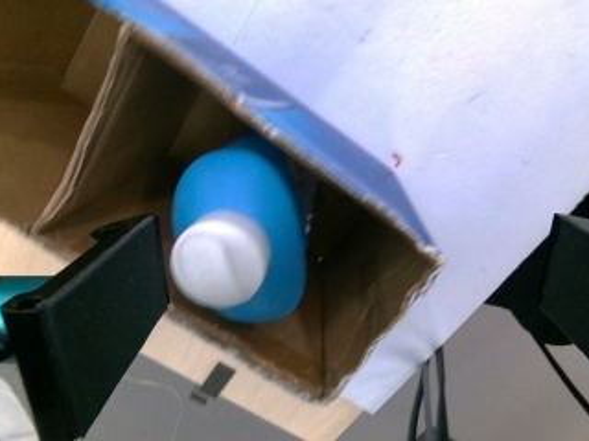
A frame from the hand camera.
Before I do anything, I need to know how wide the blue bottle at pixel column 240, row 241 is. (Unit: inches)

2.1

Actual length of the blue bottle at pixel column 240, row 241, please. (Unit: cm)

8.1

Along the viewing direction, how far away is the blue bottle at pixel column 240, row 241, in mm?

133

